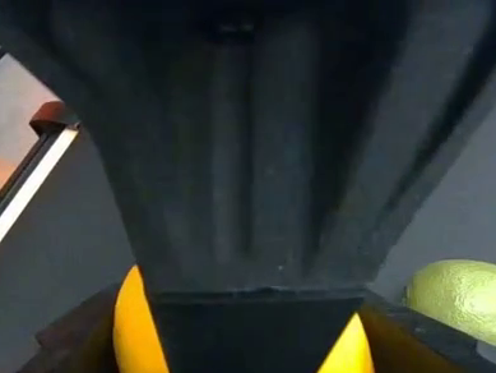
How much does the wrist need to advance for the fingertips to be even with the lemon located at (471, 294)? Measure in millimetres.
About 64 mm
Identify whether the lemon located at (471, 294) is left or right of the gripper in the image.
Right
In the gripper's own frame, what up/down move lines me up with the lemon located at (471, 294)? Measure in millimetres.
Down 33 mm
